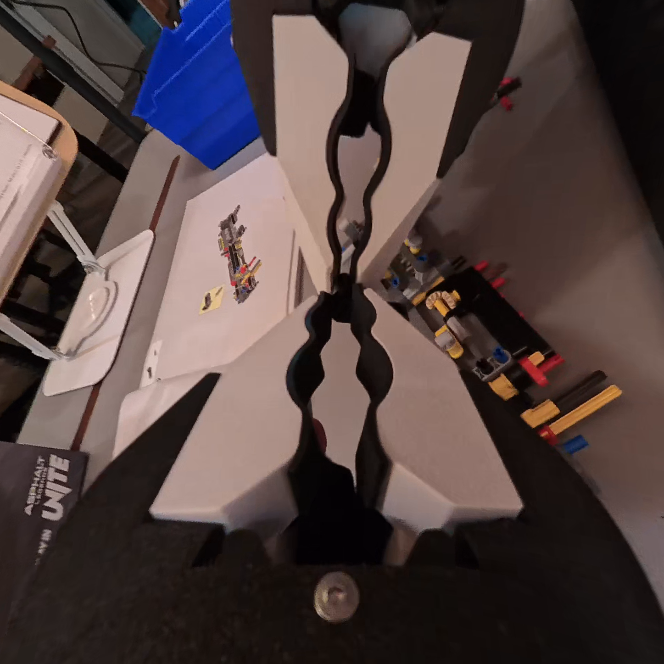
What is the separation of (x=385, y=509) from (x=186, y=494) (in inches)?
1.48

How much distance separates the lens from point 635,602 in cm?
5.1

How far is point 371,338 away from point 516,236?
155 mm

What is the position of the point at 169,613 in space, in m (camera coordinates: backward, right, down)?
(-0.048, -0.021, 0.037)

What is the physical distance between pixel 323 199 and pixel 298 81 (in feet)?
0.12

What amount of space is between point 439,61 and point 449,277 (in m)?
0.12

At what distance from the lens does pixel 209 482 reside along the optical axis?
0.226 feet

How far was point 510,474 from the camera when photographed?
6.9 centimetres

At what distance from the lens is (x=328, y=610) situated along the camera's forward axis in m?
0.05

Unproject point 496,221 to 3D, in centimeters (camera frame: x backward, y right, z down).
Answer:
(-22.7, 10.2, -6.8)

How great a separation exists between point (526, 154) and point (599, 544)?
0.24 metres

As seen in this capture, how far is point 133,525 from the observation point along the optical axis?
6.2 cm

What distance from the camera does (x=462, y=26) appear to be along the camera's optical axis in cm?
11.7

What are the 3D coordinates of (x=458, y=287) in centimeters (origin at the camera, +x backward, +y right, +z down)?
(-21.5, 7.4, -2.6)

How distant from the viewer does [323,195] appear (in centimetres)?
13.7

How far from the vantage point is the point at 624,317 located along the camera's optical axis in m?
0.17

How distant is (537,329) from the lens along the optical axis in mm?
187
